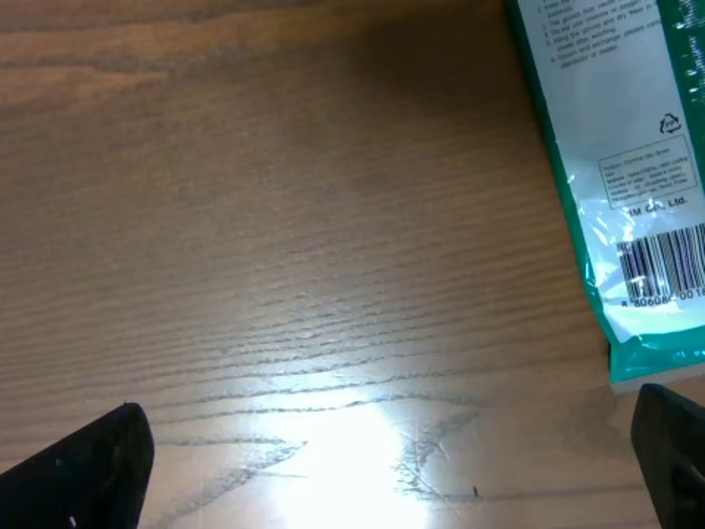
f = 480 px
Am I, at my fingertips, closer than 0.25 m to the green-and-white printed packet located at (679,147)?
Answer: Yes
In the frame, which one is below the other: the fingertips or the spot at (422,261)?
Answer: The fingertips
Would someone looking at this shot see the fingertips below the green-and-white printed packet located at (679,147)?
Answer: Yes
